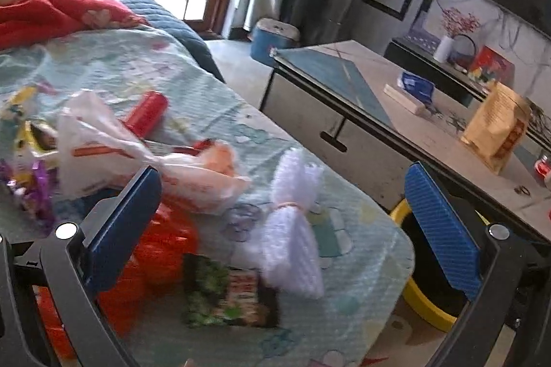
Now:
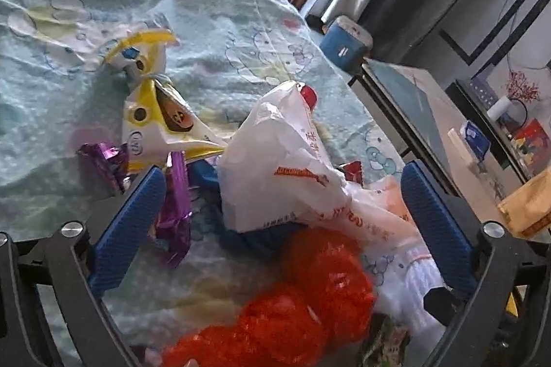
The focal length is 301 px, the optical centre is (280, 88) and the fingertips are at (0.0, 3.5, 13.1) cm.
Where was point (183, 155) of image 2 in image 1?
[44, 161]
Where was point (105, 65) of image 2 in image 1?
[3, 121]
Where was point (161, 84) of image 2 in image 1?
[34, 122]
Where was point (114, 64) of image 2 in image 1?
[8, 119]
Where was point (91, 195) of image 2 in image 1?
[0, 202]
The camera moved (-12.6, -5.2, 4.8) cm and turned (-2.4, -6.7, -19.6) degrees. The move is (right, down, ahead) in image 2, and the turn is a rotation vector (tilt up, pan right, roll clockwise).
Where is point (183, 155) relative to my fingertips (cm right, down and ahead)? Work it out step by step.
Match in image 1: (44, 161)
Lens distortion: too large to triangulate
Depth ≈ 16.4 cm
Right of the camera ≈ -5.6 cm
Down from the camera ≈ 3.9 cm
From the fingertips = (right, down, depth) - fingertips = (-5.6, 3.9, 16.4) - (0.0, 3.5, 13.1) = (-5.6, 0.4, 3.3) cm
Between the fingers? no
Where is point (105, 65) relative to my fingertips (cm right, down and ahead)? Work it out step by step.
Match in image 1: (3, 121)
Lens distortion: too large to triangulate
Depth ≈ 18.9 cm
Right of the camera ≈ -12.5 cm
Down from the camera ≈ -1.7 cm
From the fingertips = (right, down, depth) - fingertips = (-12.5, -1.7, 18.9) - (0.0, 3.5, 13.1) = (-12.5, -5.2, 5.8) cm
Between the fingers? no
